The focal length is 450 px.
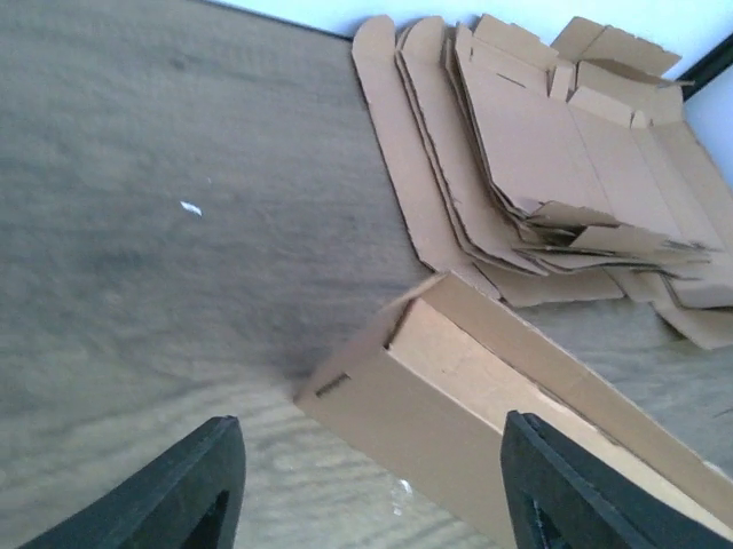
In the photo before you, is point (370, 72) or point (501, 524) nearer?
point (501, 524)

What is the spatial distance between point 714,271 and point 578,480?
0.674m

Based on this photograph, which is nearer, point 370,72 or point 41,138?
point 41,138

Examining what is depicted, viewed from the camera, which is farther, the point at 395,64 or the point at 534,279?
the point at 395,64

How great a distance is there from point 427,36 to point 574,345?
377mm

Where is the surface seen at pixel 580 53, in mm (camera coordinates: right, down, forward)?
(295, -318, 626)

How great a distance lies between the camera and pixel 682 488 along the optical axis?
7.91 inches

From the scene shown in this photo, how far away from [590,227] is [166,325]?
0.360 metres

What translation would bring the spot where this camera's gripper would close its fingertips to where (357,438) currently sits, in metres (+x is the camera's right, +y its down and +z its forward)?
(-0.008, 0.060, 0.169)

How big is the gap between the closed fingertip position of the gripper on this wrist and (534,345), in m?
0.103

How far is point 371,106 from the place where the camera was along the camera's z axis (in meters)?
0.446

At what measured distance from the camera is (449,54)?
1.699 feet

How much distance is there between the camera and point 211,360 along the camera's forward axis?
0.270 metres

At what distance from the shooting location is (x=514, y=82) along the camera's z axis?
56.0 centimetres

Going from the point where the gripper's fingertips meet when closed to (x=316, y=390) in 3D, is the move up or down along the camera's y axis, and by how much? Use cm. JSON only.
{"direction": "down", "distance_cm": 2.7}

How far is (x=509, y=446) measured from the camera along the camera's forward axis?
0.307ft

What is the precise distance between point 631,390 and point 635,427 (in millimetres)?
273

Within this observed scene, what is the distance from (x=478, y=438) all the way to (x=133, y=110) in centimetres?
32.5

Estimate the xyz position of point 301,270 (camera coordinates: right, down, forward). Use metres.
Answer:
(-0.050, -0.006, 0.327)

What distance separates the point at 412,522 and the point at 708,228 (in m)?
0.608

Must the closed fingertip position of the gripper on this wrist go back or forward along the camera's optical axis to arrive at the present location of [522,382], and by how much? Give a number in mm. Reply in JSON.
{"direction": "forward", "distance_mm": 94}

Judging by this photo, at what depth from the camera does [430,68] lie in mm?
510

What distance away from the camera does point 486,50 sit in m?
0.543

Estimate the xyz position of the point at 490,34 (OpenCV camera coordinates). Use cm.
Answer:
(14.5, -29.6, 54.0)

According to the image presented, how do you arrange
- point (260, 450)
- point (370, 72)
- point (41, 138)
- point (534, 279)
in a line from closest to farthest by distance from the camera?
1. point (260, 450)
2. point (41, 138)
3. point (534, 279)
4. point (370, 72)

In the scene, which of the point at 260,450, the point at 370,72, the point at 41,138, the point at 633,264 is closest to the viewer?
the point at 260,450

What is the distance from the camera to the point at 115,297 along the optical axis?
0.862 ft
